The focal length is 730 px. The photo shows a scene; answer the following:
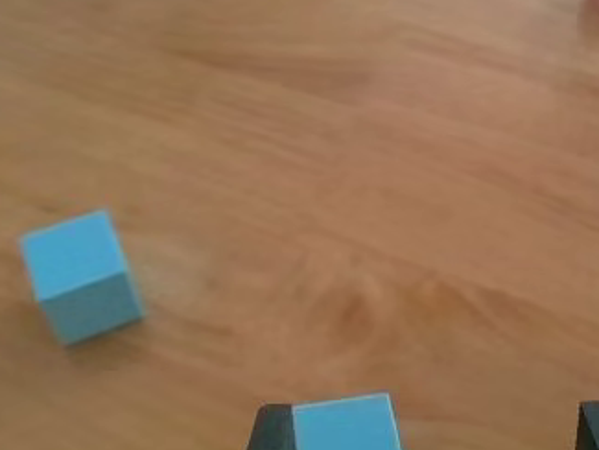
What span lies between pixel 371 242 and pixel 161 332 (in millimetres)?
89

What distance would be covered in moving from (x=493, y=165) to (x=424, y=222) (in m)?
0.05

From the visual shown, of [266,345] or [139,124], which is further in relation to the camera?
[139,124]

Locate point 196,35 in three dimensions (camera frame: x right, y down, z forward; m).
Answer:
(-0.052, -0.098, 0.385)

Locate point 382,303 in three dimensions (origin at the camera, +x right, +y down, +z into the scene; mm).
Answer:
(32, 30, 277)

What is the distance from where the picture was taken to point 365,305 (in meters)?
0.28

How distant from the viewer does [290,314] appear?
276mm

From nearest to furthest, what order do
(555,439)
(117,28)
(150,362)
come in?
(555,439) → (150,362) → (117,28)

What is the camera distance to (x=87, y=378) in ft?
0.86

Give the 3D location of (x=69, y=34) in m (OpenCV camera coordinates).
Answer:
(-0.116, -0.097, 0.387)

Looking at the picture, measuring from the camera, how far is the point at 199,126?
342mm

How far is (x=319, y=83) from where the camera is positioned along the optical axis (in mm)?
359

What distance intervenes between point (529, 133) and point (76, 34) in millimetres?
235

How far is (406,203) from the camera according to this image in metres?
0.31

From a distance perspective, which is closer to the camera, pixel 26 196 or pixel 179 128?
pixel 26 196

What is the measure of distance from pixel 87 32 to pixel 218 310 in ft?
0.62

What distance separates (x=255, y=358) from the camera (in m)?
0.26

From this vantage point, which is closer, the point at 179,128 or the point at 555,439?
the point at 555,439

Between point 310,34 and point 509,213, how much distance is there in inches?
5.94

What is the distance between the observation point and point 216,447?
9.60 inches

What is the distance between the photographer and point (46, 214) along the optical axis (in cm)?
31.0

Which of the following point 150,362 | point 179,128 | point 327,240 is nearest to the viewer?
point 150,362

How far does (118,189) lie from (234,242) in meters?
0.06
